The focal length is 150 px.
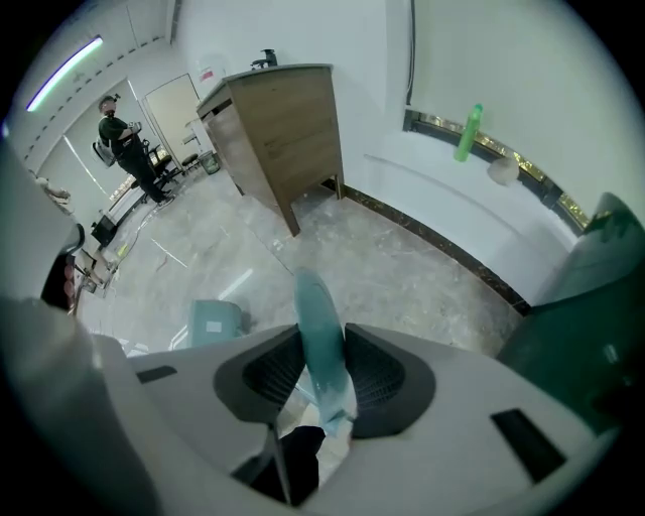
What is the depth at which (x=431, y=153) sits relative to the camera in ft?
1.534

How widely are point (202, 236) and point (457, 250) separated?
168.1 cm

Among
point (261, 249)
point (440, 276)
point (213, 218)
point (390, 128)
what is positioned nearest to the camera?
point (390, 128)

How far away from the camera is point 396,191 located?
28.17 inches

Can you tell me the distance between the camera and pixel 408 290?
0.637 meters

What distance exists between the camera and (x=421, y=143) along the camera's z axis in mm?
485

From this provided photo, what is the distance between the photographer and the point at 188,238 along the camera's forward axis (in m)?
1.018

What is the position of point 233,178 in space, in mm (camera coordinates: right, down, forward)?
(-734, -588, 1041)

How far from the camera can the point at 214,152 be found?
1.657m

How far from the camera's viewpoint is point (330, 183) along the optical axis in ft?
3.490

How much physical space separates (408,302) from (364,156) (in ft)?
2.438

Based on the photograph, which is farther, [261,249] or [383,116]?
[261,249]

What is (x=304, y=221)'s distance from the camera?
0.944 meters

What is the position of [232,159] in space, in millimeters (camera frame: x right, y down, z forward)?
(-484, -483, 649)

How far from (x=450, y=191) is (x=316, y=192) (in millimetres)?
855

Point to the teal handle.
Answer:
(314, 301)

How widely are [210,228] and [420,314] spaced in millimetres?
1482

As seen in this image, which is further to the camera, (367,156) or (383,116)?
(367,156)
